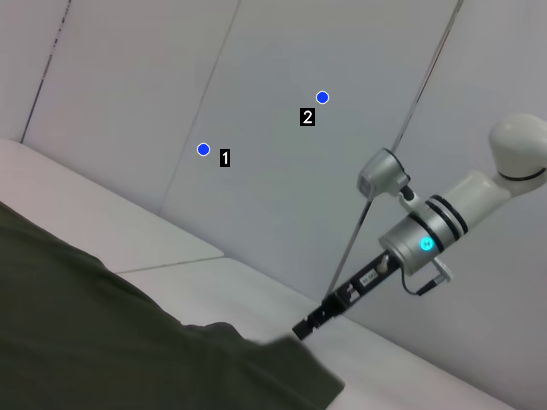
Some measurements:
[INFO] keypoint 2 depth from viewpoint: 901 mm.
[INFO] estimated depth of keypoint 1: 990 mm.
